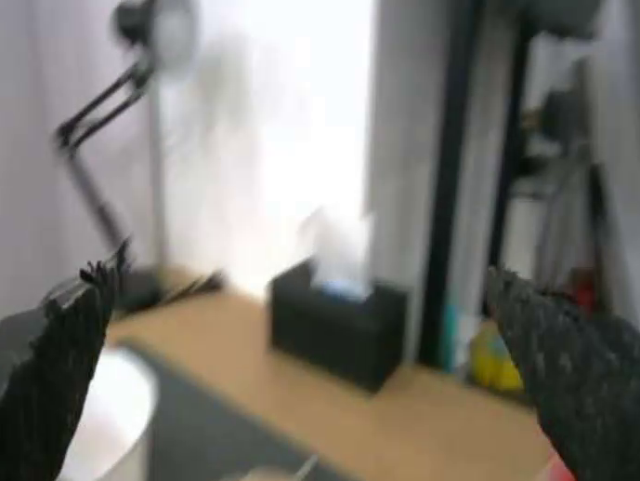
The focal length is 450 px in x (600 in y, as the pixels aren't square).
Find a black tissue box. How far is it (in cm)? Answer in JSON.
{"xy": [347, 337], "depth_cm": 68.6}
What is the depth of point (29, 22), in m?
1.113
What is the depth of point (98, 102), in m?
0.860
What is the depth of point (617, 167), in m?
2.323
